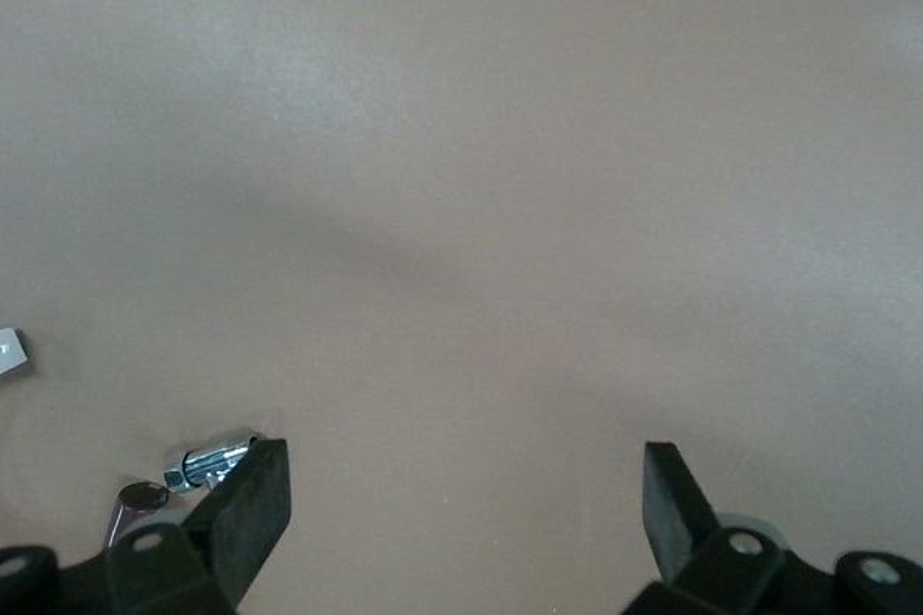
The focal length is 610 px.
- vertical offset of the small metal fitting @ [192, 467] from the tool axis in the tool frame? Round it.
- Down: 10 centimetres
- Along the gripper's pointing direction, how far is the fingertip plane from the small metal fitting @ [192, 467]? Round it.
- About 21 centimetres
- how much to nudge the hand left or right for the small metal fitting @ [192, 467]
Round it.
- Left: 19 centimetres
